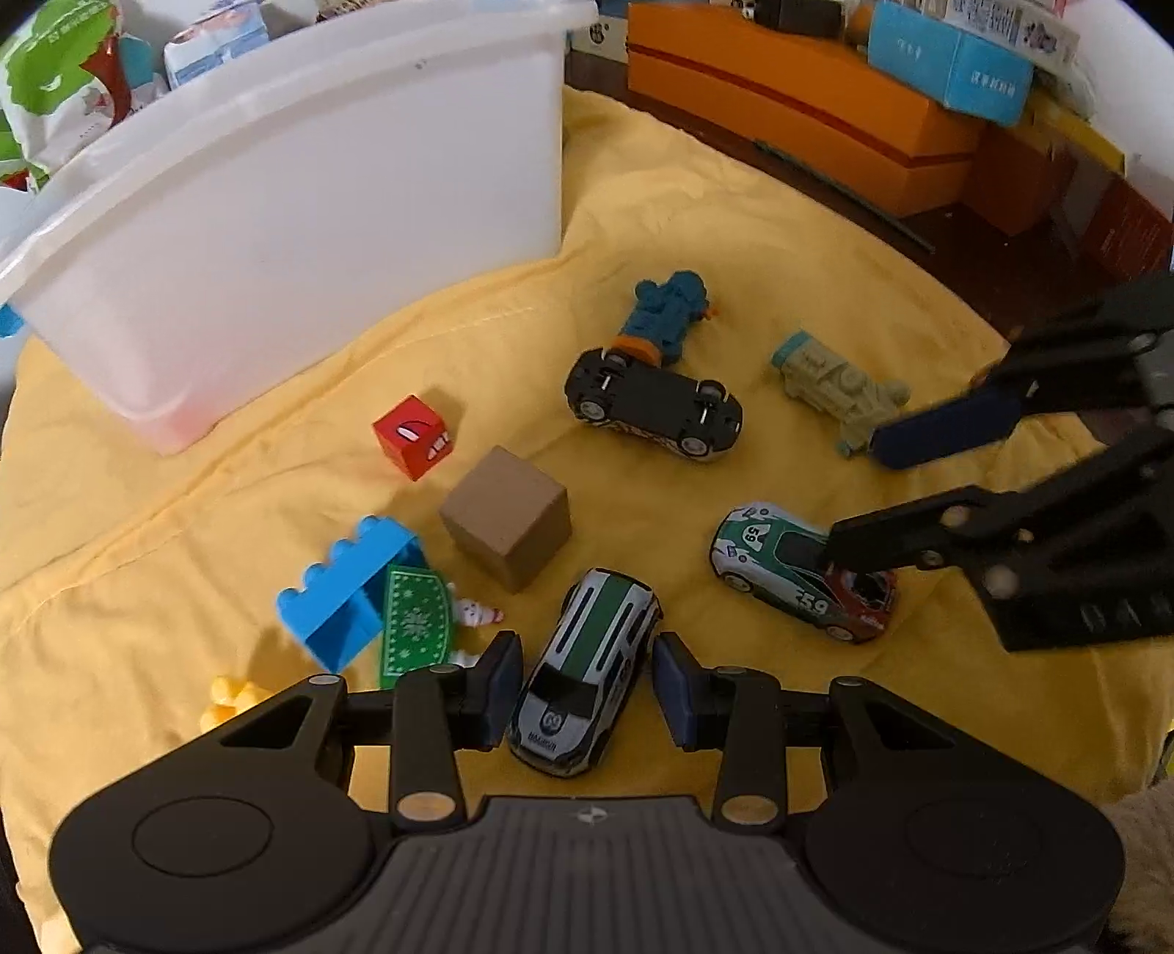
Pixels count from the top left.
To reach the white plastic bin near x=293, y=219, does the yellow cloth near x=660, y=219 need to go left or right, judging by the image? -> Left
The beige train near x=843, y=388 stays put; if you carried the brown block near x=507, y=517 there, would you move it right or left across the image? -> Right
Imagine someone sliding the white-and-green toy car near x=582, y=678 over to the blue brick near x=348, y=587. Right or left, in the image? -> Left
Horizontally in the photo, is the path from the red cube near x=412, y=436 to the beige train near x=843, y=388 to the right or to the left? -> Right
